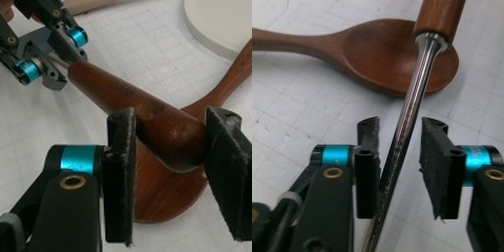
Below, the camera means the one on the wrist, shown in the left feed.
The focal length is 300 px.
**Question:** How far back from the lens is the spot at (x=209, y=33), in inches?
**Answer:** About 11.9 inches from the camera.

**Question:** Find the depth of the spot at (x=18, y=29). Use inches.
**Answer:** Close to 14.9 inches.

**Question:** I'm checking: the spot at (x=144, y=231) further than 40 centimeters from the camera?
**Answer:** no

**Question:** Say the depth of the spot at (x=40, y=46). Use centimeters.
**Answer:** I'd say 24.4 centimeters.

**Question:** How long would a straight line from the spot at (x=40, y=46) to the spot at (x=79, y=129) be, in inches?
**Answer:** ~3.0 inches

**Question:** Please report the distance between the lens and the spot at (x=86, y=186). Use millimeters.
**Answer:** Somewhere near 68 millimeters.

